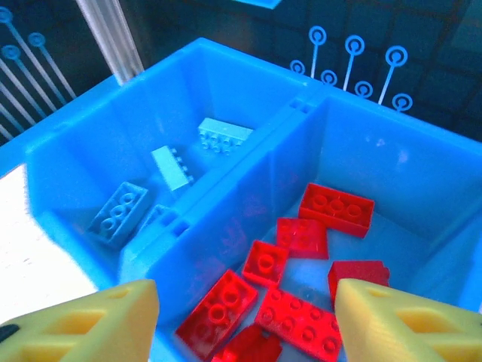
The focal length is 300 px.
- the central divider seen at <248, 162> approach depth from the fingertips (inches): 4.8
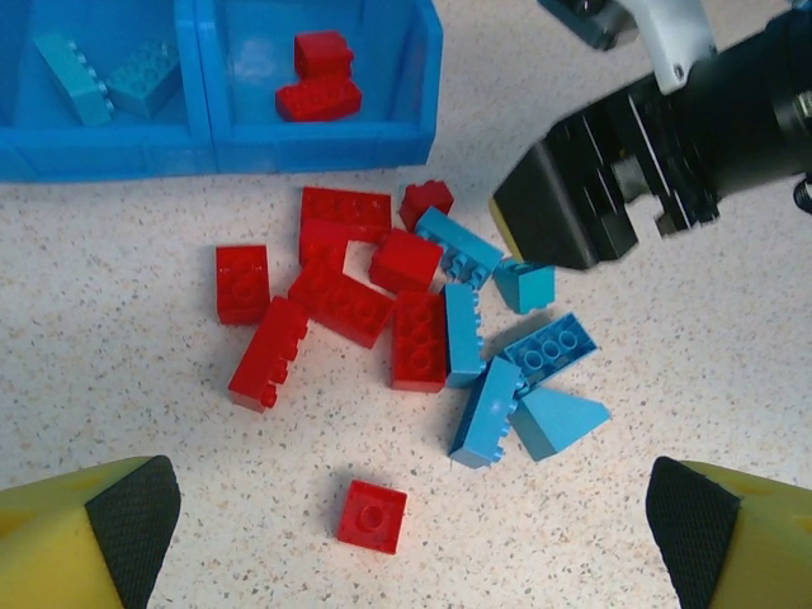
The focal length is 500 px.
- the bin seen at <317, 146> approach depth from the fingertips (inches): 11.3
